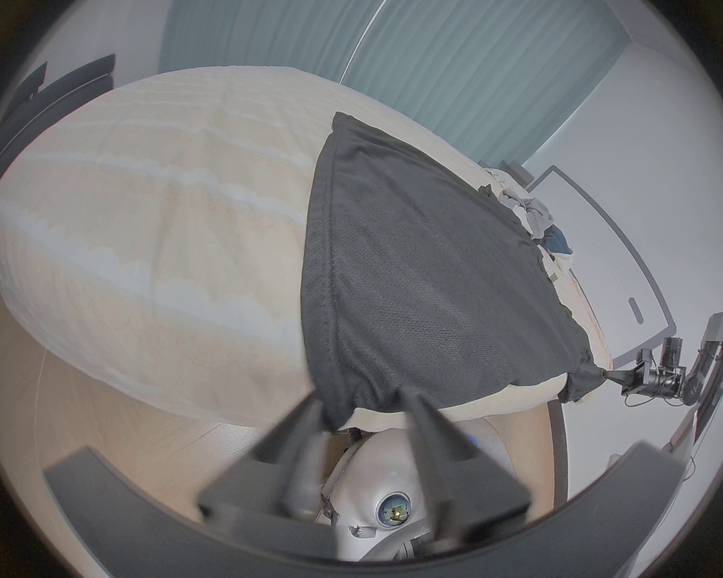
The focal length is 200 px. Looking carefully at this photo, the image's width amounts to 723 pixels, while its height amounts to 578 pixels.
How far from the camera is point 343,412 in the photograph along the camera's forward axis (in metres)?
0.093

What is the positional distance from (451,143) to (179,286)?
194.7cm

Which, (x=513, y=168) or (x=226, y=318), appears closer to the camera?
(x=226, y=318)

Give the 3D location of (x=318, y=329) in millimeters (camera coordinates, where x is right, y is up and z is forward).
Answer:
(-20, -19, 91)

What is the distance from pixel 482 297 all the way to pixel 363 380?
152 mm

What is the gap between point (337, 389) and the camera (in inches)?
3.51

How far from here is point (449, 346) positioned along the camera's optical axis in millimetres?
122

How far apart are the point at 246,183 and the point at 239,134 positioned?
9.1 cm

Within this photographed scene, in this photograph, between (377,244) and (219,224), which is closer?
(219,224)

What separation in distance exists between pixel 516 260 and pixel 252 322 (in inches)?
15.49

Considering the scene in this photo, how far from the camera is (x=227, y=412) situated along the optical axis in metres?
0.084

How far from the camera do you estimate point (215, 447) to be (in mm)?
292

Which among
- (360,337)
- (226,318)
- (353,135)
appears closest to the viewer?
(226,318)

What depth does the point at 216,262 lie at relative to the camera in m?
0.084

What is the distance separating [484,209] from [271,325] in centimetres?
45.4

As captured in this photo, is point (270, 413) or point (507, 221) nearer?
point (270, 413)

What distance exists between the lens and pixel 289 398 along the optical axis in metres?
0.088

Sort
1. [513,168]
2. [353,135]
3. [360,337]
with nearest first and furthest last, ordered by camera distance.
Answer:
[360,337] < [353,135] < [513,168]

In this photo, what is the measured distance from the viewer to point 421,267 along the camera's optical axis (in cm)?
15.6

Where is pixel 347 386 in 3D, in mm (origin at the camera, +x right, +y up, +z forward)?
(-7, -48, 92)

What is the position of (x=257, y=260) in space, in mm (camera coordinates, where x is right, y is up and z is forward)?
(-54, 15, 96)

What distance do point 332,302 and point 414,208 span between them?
0.155 m

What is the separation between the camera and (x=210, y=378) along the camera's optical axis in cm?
7.3
